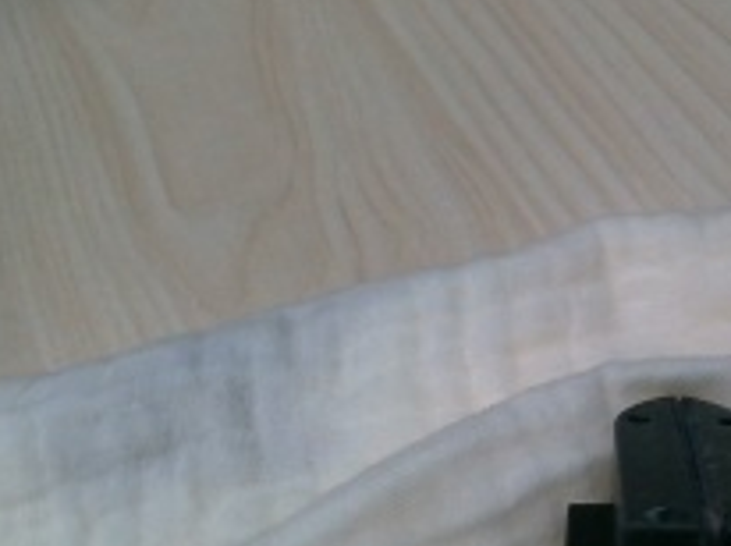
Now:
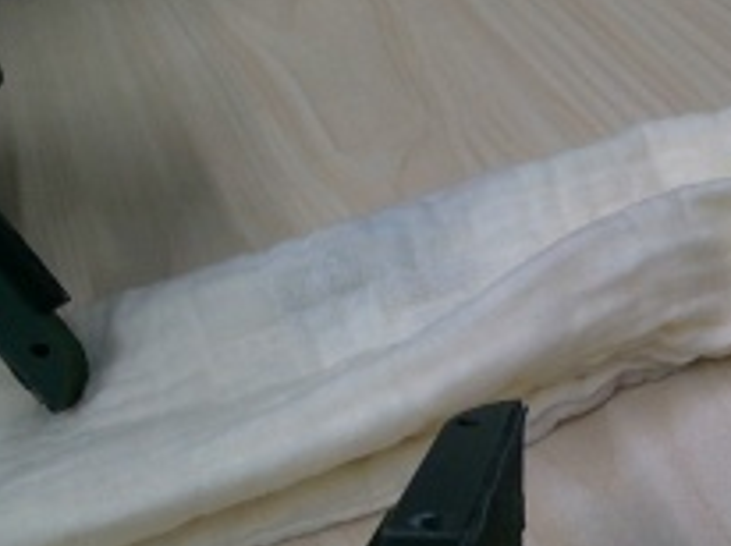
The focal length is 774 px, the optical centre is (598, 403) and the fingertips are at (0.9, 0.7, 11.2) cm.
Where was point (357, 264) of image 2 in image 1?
[167, 416]
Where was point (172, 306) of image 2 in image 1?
out of view
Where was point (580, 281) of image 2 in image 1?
[430, 520]
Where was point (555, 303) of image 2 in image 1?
out of view
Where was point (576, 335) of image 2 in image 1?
out of view
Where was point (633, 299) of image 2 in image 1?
out of view
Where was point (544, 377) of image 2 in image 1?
out of view
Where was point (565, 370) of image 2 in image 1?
out of view
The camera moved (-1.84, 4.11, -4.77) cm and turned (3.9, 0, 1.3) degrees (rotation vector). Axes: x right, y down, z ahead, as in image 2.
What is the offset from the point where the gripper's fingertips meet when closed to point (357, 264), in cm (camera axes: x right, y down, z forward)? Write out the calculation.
Same point in image 1: (167, 416)
Lens distortion: small
Without the rotation = (167, 416) rotated by (-3.9, 0, -1.3) degrees = (166, 479)
Shift in y = 479 - 264 = 215 px
Pixels from centre = 479 - 403 = 76 px
Depth = (focal length · move down - pixels from centre · move ahead) / shift = (774 · 4.11 - 76 · (-4.77)) / 215 = (3181.14 - (-362.52)) / 215 = 3543.66 / 215 = 16.5 cm
Right of the camera = (x - centre x) · depth / focal length = (357 - 598) · 16.5 / 774 = -5.1 cm
Down from the camera = (y - centre y) · depth / focal length = (264 - 403) · 16.5 / 774 = -3.0 cm
Offset = (right, down, depth) - fingertips = (-5.1, -3.0, 16.5) - (0.9, 0.7, 11.2) = (-6.0, -3.7, 5.3) cm
Would the fingertips close on that exact spot? no
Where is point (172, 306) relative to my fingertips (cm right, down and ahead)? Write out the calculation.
Same point in image 1: out of view, so can't triangulate
Depth by eye ≈ 17.2 cm
Right of the camera = (x - centre x) · depth / focal length = (172 - 598) · 17.2 / 774 = -9.5 cm
Down from the camera = (y - centre y) · depth / focal length = (306 - 403) · 17.2 / 774 = -2.2 cm
Offset = (right, down, depth) - fingertips = (-9.5, -2.2, 17.2) - (0.9, 0.7, 11.2) = (-10.4, -2.9, 6.0) cm
Would the fingertips close on that exact spot? no
